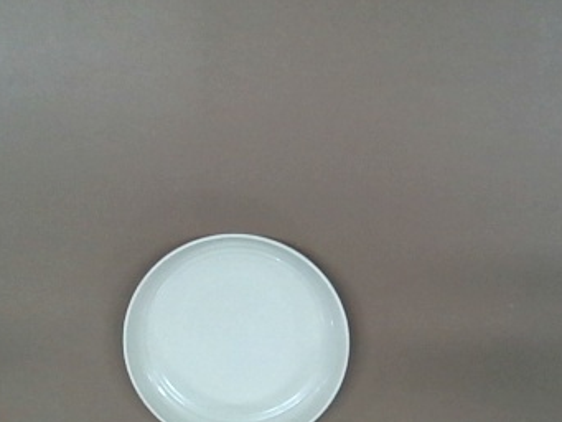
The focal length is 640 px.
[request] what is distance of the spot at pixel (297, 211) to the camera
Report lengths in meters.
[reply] It's roughly 0.563m from the lens.
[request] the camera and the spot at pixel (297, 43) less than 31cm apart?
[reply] no
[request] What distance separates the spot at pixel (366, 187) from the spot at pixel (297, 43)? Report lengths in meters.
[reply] They're about 0.136m apart.
